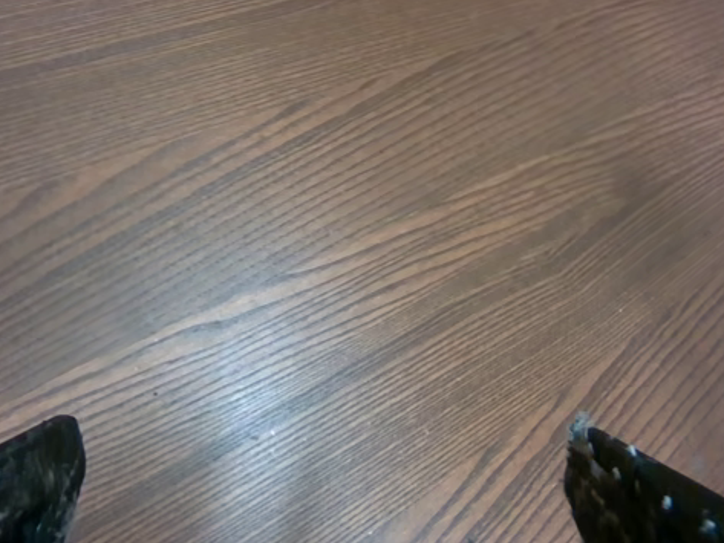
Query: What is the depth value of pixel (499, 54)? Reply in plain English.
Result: Pixel (499, 54) sits about 18.6 in away.
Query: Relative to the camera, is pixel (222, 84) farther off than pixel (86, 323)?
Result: yes
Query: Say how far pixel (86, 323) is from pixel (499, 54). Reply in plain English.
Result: It's about 16.5 in.
